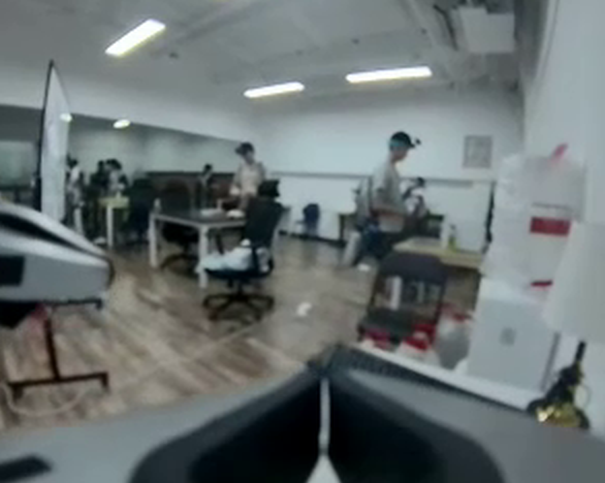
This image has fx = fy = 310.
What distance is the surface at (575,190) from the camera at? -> 0.76 meters
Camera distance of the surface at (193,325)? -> 2.43 meters
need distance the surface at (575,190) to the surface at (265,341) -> 2.10 meters
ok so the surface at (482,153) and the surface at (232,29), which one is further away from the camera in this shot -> The surface at (482,153)
